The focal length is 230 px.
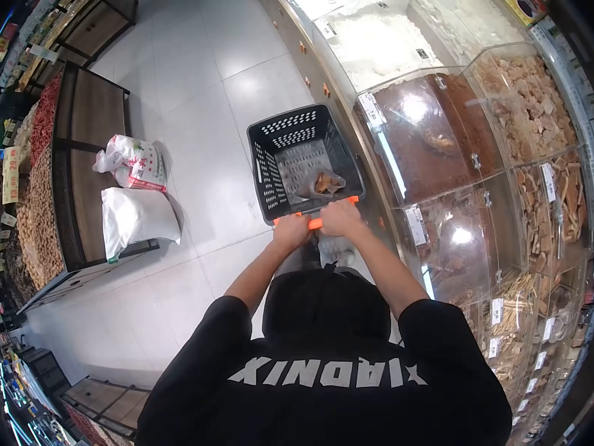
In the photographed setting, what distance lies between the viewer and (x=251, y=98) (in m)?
1.458

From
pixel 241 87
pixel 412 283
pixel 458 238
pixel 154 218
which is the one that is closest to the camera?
pixel 412 283

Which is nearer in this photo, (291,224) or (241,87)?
(291,224)

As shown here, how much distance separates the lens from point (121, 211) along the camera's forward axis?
1.079m

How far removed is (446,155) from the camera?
0.477 metres

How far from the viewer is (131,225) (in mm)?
1089

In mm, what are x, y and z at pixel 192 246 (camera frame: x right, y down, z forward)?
(-739, 164, 1506)

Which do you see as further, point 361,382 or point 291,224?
point 291,224

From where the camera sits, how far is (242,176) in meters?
1.457

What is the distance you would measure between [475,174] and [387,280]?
419mm

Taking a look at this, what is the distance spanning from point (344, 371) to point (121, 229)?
1.397 metres

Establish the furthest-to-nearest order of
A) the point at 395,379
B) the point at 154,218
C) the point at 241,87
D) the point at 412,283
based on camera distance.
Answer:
the point at 241,87, the point at 154,218, the point at 412,283, the point at 395,379

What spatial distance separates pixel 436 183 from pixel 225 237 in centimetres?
128.6

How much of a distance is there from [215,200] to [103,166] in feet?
2.777

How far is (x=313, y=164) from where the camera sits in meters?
1.314

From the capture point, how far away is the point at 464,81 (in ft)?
1.562

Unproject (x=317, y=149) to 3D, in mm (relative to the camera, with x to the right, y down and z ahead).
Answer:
(123, -438, 1312)

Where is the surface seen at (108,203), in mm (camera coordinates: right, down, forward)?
(-1162, -127, 1055)

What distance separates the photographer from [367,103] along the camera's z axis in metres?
0.546

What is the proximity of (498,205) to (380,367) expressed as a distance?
758 millimetres

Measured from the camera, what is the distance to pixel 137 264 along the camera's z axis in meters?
1.525

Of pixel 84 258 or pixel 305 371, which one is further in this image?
pixel 84 258

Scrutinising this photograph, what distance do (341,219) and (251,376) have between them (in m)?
0.407
